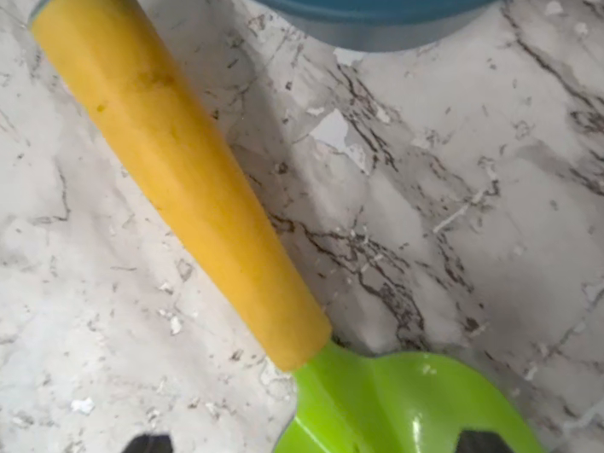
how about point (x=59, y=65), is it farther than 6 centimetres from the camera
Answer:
yes
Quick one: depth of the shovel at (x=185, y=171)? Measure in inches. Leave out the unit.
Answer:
5.3
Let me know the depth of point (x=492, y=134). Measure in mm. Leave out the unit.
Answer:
151
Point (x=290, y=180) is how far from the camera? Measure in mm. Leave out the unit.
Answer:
159
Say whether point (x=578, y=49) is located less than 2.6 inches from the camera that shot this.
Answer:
no
